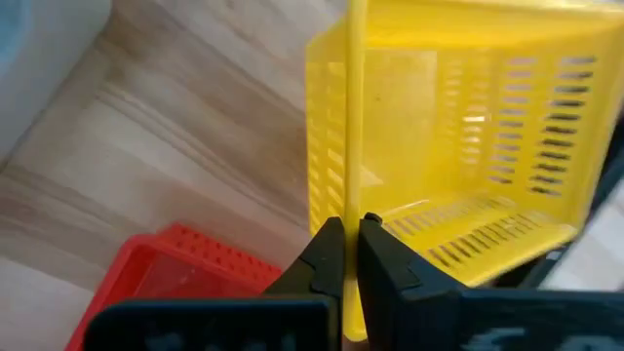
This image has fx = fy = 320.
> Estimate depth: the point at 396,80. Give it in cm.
Approx. 19.9 cm
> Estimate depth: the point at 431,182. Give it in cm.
Approx. 22.8 cm
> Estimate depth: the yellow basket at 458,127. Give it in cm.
Approx. 22.2 cm
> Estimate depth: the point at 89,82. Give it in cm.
Approx. 16.8 cm
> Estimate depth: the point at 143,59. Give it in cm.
Approx. 17.2 cm
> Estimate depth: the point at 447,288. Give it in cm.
Approx. 6.1 cm
